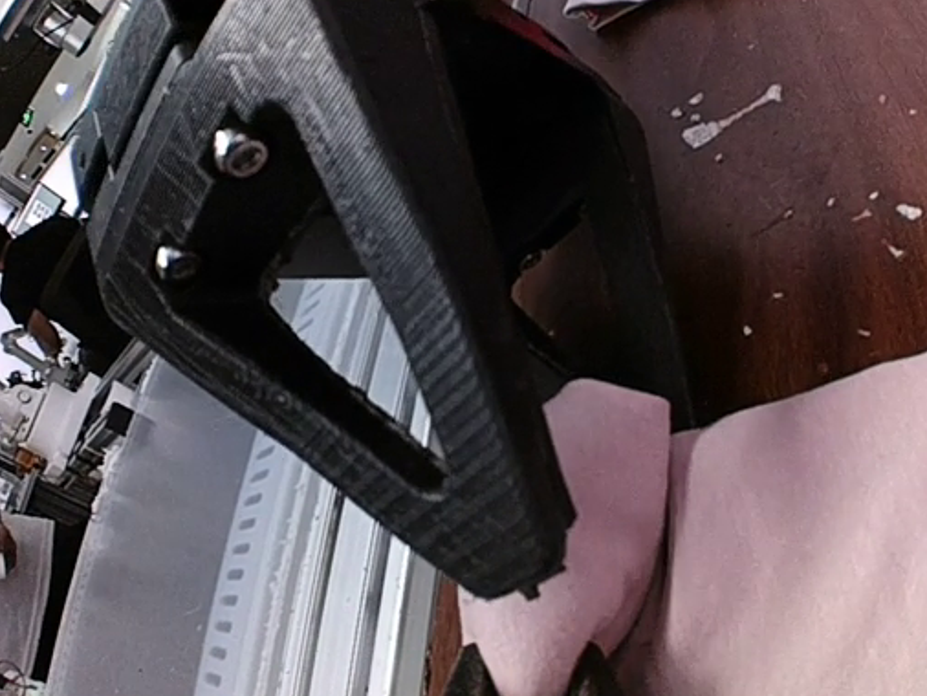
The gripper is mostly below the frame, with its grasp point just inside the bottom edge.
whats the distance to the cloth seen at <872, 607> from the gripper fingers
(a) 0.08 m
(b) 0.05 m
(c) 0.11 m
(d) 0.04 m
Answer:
(b)
